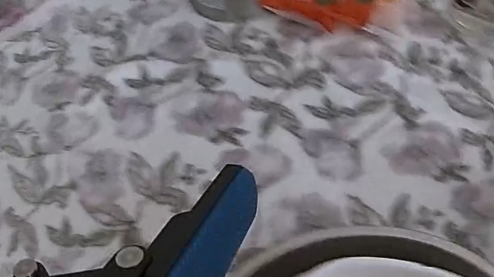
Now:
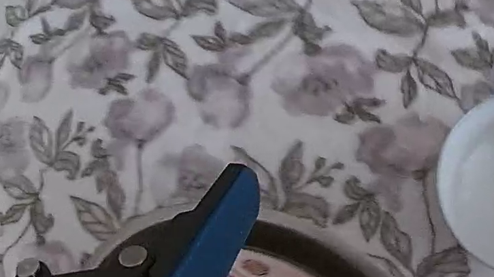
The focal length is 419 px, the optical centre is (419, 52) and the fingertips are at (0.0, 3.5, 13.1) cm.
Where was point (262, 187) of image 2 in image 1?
[376, 228]
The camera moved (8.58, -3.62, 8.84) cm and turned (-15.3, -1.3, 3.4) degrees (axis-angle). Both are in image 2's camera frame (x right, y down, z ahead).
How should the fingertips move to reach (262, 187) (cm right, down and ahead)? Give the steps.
In image 1: (376, 228)
Lens distortion: too large to triangulate
Estimated depth ≈ 26.3 cm
Right of the camera ≈ -10.7 cm
Down from the camera ≈ 9.3 cm
From the fingertips = (right, down, depth) − fingertips = (-10.7, 9.3, 26.3) − (0.0, 3.5, 13.1) = (-10.7, 5.8, 13.2) cm
Would the fingertips close on that exact spot? no
